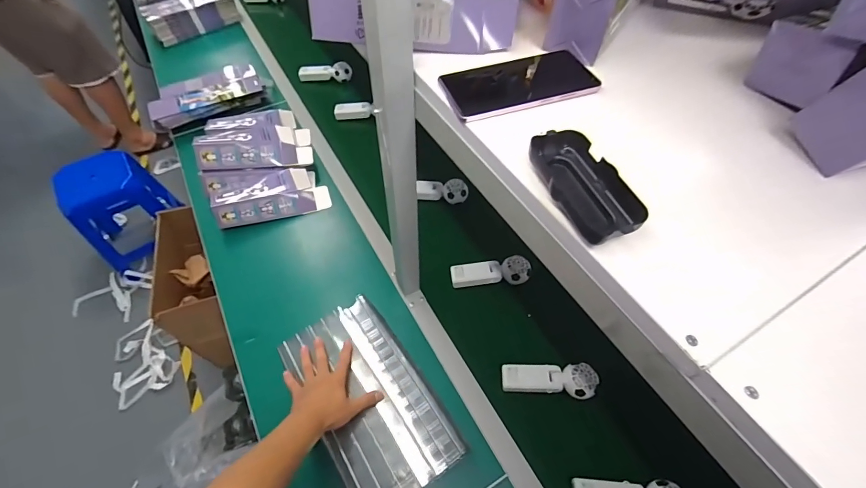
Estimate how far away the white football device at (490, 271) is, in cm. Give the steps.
Edge pixels: (450, 273), (531, 269)
Real size ~ 18.1 cm
Size in the image = sqrt((531 - 450)**2 + (273 - 269)**2) = 81 px
Focal length ~ 380 px
Distance from the camera = focal length * real size / size in the image = 380 * 18.1 / 81 = 84.9 cm
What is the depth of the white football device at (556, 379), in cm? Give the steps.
Edge pixels: (501, 381), (599, 381)
Real size ~ 18.4 cm
Size in the image = 599 - 501 = 98 px
Distance from the camera = focal length * real size / size in the image = 380 * 18.4 / 98 = 71.3 cm
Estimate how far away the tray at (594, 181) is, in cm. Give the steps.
Edge pixels: (544, 133), (625, 234)
Real size ~ 10.9 cm
Size in the image = sqrt((625 - 544)**2 + (234 - 133)**2) = 129 px
Distance from the camera = focal length * real size / size in the image = 380 * 10.9 / 129 = 32.1 cm
